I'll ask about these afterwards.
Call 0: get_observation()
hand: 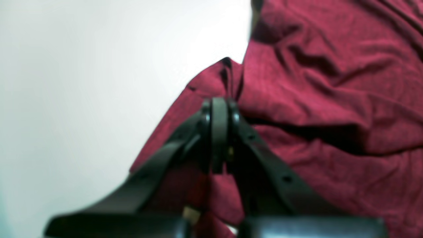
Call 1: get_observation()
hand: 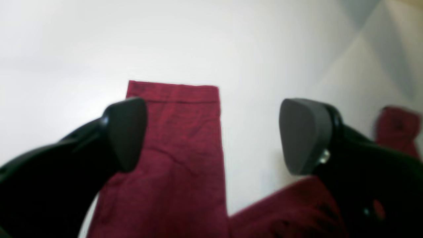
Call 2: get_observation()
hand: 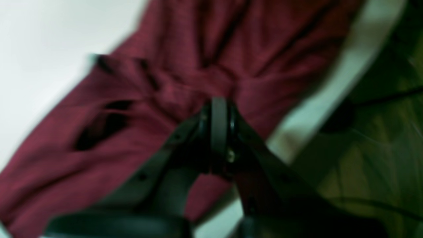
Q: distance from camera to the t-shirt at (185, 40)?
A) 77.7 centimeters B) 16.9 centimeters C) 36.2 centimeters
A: B
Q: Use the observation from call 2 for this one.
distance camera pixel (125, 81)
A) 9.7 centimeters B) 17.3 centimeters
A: B
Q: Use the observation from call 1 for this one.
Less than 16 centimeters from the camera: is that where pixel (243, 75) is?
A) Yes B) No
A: B
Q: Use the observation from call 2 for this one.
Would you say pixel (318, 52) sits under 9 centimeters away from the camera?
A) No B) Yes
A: A
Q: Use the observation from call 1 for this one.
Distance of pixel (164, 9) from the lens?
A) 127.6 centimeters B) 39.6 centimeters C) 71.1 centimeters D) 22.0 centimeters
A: D
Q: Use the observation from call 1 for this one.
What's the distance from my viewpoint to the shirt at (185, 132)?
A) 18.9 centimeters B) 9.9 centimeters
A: A
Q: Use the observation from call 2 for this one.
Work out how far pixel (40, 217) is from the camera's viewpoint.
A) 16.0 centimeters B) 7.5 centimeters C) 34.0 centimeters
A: A
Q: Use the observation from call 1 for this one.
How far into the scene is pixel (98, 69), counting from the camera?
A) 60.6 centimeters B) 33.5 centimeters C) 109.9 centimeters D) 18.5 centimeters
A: D
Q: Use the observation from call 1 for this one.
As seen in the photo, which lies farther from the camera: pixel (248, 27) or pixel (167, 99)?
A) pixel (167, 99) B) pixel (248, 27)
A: B
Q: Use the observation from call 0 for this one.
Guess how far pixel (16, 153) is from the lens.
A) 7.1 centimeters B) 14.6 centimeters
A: B
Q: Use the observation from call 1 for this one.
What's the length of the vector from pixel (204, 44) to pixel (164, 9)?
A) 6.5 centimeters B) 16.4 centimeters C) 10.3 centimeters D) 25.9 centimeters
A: A
